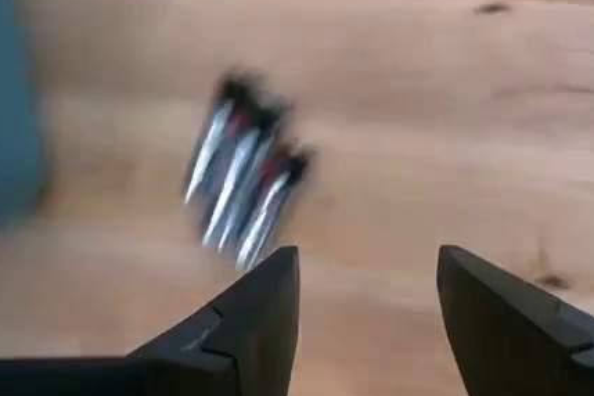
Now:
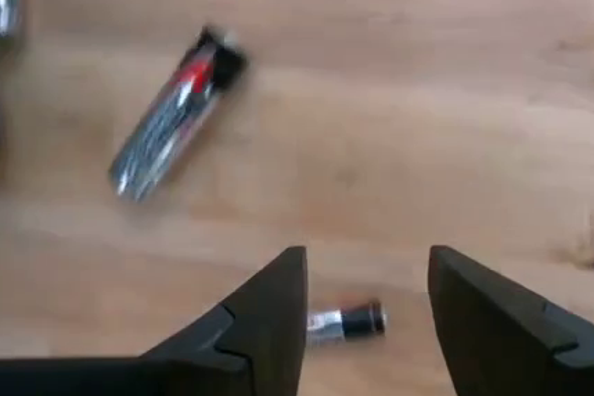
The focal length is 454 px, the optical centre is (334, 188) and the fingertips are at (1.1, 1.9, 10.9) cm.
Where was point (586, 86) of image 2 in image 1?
[526, 126]
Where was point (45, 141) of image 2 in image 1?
[86, 175]
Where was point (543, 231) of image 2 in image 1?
[501, 251]
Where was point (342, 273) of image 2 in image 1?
[333, 288]
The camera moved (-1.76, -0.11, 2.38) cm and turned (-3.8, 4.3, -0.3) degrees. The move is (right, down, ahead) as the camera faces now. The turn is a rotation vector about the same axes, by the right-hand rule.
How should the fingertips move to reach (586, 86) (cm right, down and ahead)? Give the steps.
Match in image 1: (526, 126)
Lens distortion: small
Without the rotation = (526, 126) rotated by (3.8, -4.3, 0.3) degrees = (489, 98)
Parallax in x = 489 − 586 = -97 px
Pixels from centre = 489 − 334 = 155 px
Depth = (focal length × move right − pixels from centre × move ahead) / parallax = (454 × (-1.76) − 155 × 2.38) / (-97) = (-799.04 − 368.9) / (-97) = -1167.94 / (-97) = 12.0 cm
Right of the camera = (x − centre x) × depth / focal length = (586 − 334) × 12.0 / 454 = 6.7 cm
Down from the camera = (y − centre y) × depth / focal length = (86 − 188) × 12.0 / 454 = -2.7 cm
From the fingertips = (right, down, depth) − fingertips = (6.7, -2.7, 12.0) − (1.1, 1.9, 10.9) = (5.6, -4.6, 1.1) cm
Would closing now pinch that exact spot? no
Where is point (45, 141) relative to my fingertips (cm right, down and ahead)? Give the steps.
Match in image 1: (86, 175)
Lens distortion: small
Without the rotation = (86, 175) rotated by (3.8, -4.3, 0.3) degrees = (39, 142)
Parallax in x = 39 − 45 = -6 px, too small to triangulate
Depth ≈ 13.4 cm
Right of the camera = (x − centre x) × depth / focal length = (45 − 334) × 13.4 / 454 = -8.5 cm
Down from the camera = (y − centre y) × depth / focal length = (141 − 188) × 13.4 / 454 = -1.4 cm
From the fingertips = (right, down, depth) − fingertips = (-8.5, -1.4, 13.4) − (1.1, 1.9, 10.9) = (-9.6, -3.3, 2.5) cm
Would closing now pinch that exact spot? no
